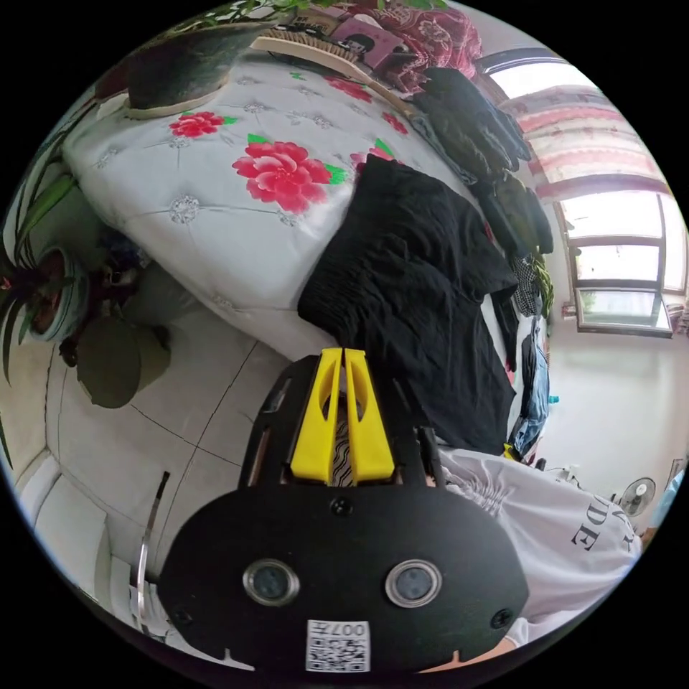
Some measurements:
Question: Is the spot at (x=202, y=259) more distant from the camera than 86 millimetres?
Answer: yep

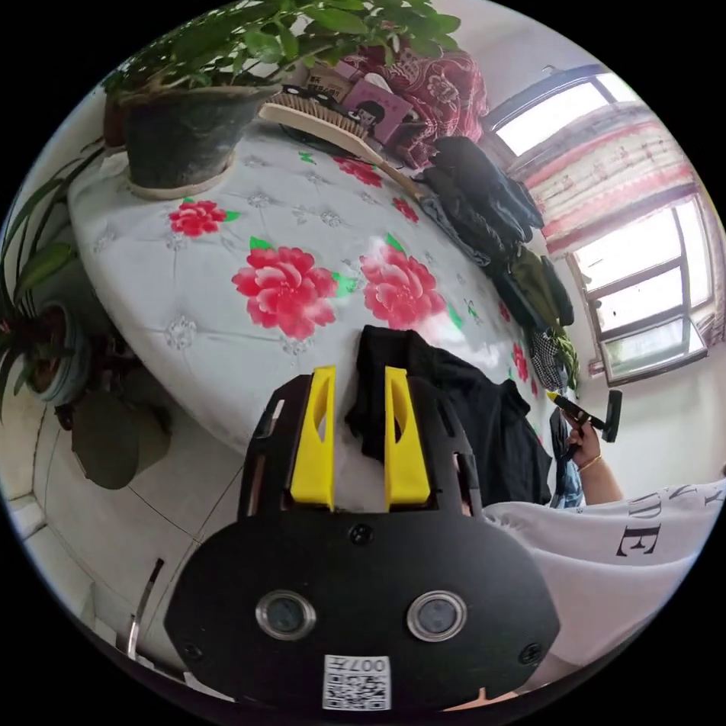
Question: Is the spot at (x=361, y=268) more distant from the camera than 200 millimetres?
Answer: yep

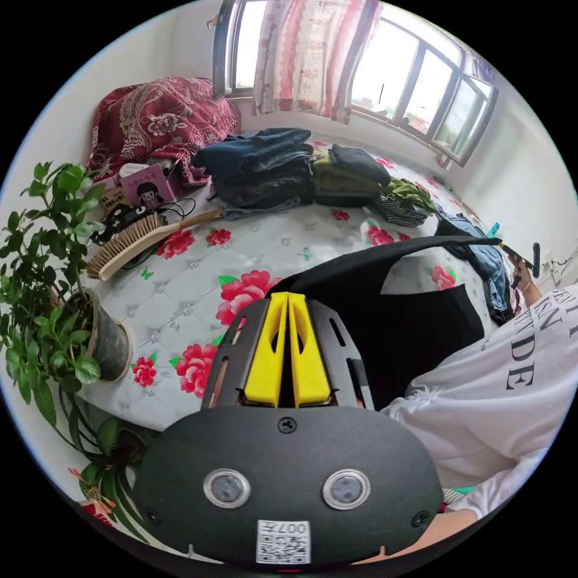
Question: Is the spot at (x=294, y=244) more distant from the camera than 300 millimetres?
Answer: yep

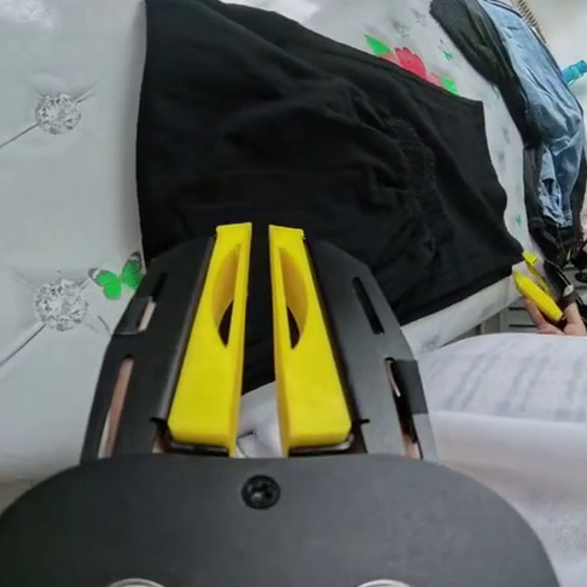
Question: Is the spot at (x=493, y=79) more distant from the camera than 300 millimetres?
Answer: yep

